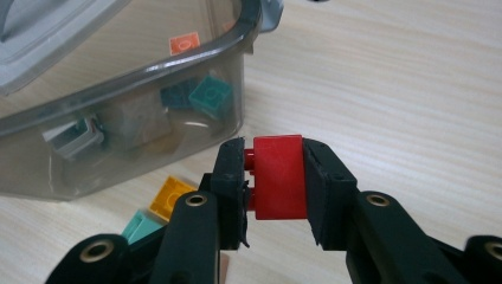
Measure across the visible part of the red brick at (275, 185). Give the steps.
True size ~ 3.3 cm
Endpoints: (273, 136), (278, 219)
Size in the image = sqrt((278 - 273)**2 + (219 - 136)**2) = 83 px
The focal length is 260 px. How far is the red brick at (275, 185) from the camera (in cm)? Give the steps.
Distance from the camera = focal length * true size / size in the image = 260 * 3.3 / 83 = 10.3 cm
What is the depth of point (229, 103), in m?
0.191
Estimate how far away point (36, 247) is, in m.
0.221
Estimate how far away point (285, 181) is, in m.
0.099
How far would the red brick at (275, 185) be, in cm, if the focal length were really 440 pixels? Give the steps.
Distance from the camera = focal length * true size / size in the image = 440 * 3.3 / 83 = 17.5 cm
